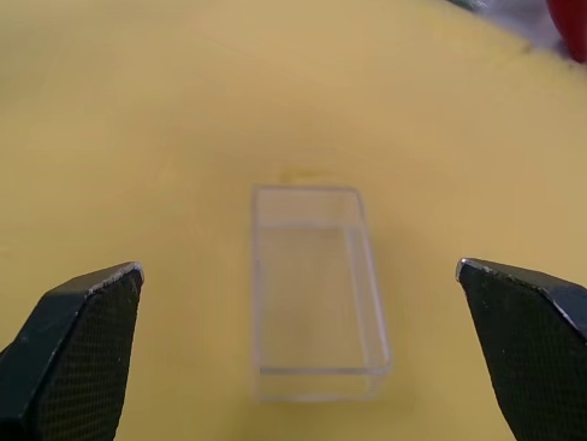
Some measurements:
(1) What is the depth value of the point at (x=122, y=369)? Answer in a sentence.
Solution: The distance from the camera to the point at (x=122, y=369) is 0.084 metres.
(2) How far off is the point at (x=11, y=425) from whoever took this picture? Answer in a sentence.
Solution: The point at (x=11, y=425) has a depth from the camera of 0.052 metres.
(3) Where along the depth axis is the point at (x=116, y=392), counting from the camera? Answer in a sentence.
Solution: Measured from the camera, the point at (x=116, y=392) is 0.080 metres away.
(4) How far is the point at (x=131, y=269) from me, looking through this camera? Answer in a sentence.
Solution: The point at (x=131, y=269) has a depth from the camera of 0.095 metres.
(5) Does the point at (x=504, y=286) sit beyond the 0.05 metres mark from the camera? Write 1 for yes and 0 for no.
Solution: 1
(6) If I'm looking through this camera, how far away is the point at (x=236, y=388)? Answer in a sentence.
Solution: From the viewpoint of this photo, the point at (x=236, y=388) is 0.117 metres away.
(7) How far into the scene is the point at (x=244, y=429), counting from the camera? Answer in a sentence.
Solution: The distance from the camera to the point at (x=244, y=429) is 0.112 metres.
